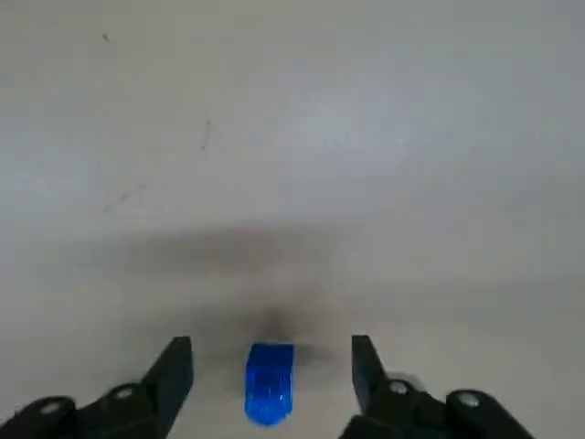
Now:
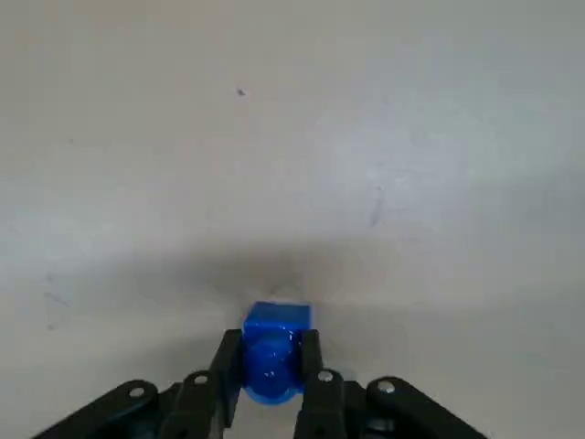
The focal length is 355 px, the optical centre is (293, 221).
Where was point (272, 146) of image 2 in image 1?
[119, 75]
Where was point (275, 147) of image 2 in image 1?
[121, 76]
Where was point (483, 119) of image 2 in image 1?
[279, 67]
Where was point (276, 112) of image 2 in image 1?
[122, 47]
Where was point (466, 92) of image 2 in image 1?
[268, 45]
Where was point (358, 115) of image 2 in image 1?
[186, 56]
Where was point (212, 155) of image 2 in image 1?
[71, 78]
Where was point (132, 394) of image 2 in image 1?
on the gripper
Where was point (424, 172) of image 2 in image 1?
[232, 104]
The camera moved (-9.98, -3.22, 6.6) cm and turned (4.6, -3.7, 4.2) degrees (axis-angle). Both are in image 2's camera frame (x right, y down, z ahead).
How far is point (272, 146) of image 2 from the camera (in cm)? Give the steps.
Same point in image 1: (119, 75)
Lens distortion: small
With the camera's turn undone = (119, 75) rotated by (-4.6, 3.7, -4.2) degrees = (142, 122)
Shift in x = 142 - 272 = -130 px
Pixels from centre = 142 - 293 = -151 px
Depth = (focal length * move right - pixels from centre * move ahead) / shift = (355 * (-9.98) - (-151) * 6.6) / (-130) = (-3542.9 - (-996.6)) / (-130) = -2546.3 / (-130) = 19.6 cm
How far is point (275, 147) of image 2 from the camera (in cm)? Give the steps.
Same point in image 1: (121, 76)
Lens distortion: small
With the camera's turn undone = (121, 76) rotated by (-4.6, 3.7, -4.2) degrees = (144, 123)
Shift in x = 144 - 275 = -131 px
Pixels from centre = 144 - 293 = -149 px
Depth = (focal length * move right - pixels from centre * move ahead) / shift = (355 * (-9.98) - (-149) * 6.6) / (-131) = (-3542.9 - (-983.4)) / (-131) = -2559.5 / (-131) = 19.5 cm
